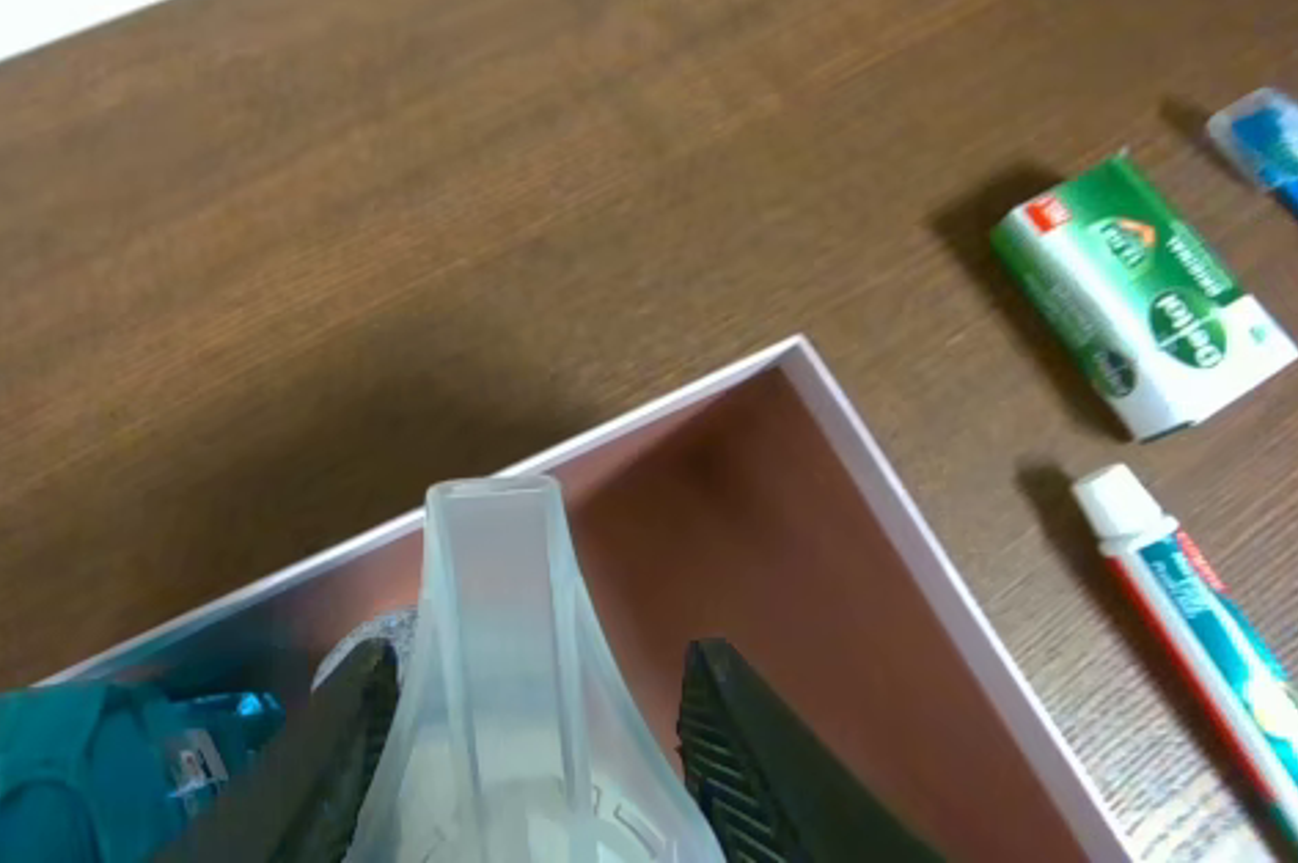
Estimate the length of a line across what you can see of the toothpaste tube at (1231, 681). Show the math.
Physical span ~ 2.2 cm
Edges: (1205, 700), (1270, 654)
Apparent span = sqrt((1270 - 1205)**2 + (700 - 654)**2) = 80 px
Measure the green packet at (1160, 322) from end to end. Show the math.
Physical span ~ 8.7 cm
Edges: (1055, 187), (1226, 406)
Apparent span = sqrt((1226 - 1055)**2 + (406 - 187)**2) = 278 px
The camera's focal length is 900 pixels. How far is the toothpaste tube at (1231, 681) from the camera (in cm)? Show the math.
Distance = focal length * physical span / apparent span = 900 * 2.2 / 80 = 24.8 cm
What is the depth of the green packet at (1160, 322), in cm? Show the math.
Distance = focal length * physical span / apparent span = 900 * 8.7 / 278 = 28.2 cm
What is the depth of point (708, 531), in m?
0.265
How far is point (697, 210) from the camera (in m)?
0.314
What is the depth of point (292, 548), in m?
0.255
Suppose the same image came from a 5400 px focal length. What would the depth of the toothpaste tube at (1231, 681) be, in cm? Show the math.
Distance = focal length * physical span / apparent span = 5400 * 2.2 / 80 = 148.5 cm
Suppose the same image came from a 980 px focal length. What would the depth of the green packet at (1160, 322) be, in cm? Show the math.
Distance = focal length * physical span / apparent span = 980 * 8.7 / 278 = 30.7 cm
